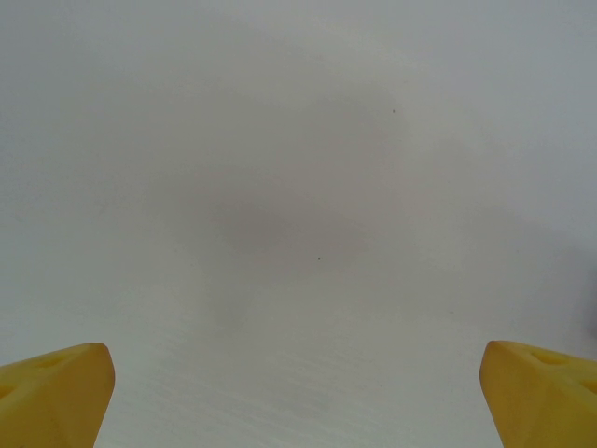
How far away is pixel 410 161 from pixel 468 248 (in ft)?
0.242

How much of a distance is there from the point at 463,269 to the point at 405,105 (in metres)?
0.130

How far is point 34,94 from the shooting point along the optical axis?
0.235 m

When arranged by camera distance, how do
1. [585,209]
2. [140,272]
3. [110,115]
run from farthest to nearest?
1. [585,209]
2. [110,115]
3. [140,272]

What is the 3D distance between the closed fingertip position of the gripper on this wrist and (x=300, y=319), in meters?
0.131

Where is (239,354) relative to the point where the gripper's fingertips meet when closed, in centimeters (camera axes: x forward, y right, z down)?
(11.8, -3.4, 4.1)

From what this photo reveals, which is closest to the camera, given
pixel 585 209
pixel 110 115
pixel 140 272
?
pixel 140 272

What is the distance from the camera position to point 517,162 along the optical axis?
283 millimetres

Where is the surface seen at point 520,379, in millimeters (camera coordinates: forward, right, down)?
(79, 49, 34)

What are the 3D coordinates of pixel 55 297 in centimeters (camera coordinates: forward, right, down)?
(20.3, -13.4, 4.1)

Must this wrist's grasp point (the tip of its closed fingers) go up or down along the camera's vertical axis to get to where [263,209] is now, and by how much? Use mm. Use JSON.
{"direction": "up", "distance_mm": 44}

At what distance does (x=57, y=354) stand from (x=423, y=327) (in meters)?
0.207

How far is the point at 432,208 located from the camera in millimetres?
260

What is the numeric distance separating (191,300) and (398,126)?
0.192 meters

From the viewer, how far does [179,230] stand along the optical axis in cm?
22.5

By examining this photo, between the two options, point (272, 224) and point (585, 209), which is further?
point (585, 209)

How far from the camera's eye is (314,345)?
219 mm

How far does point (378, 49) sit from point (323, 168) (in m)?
0.119

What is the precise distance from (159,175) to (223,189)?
0.136 feet

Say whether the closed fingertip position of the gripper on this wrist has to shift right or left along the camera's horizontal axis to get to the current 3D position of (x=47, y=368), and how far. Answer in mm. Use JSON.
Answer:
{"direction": "left", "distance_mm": 55}

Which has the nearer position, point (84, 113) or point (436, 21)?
point (84, 113)

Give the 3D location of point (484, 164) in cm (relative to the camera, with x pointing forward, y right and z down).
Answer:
(27.8, 14.5, -4.5)

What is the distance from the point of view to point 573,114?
0.307 metres

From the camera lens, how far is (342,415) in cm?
21.0

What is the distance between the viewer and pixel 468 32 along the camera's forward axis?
0.315 m

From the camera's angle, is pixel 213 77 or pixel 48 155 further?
pixel 213 77

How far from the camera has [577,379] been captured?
7.0 cm
